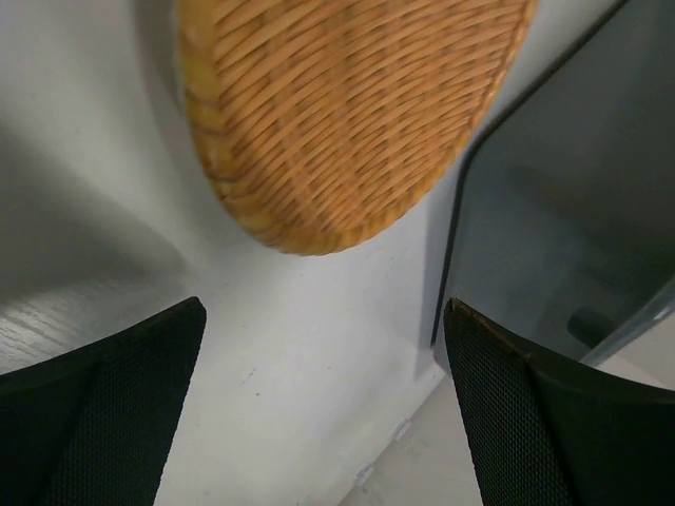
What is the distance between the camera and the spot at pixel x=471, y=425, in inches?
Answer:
4.5
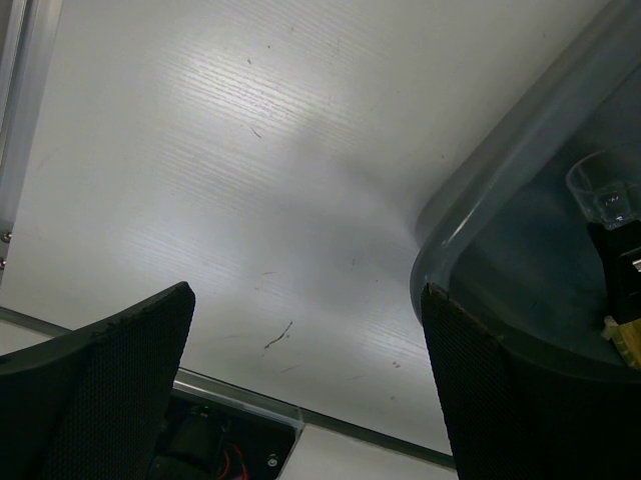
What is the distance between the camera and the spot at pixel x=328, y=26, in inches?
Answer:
12.5
